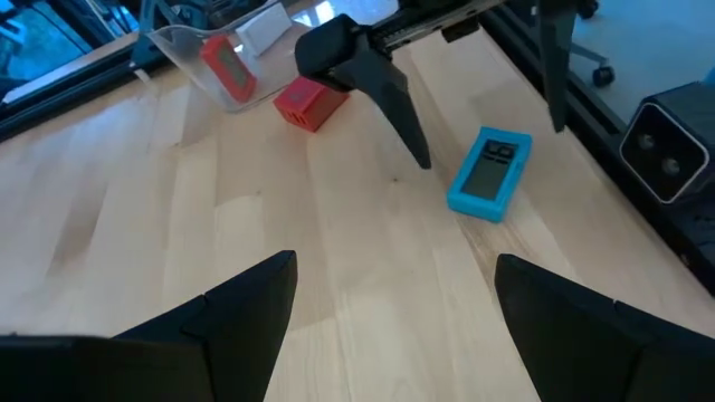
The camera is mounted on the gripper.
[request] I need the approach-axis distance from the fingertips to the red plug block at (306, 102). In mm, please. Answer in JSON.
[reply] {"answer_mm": 232}
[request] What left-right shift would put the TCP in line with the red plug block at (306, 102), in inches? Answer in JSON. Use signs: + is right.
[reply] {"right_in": -2.3}
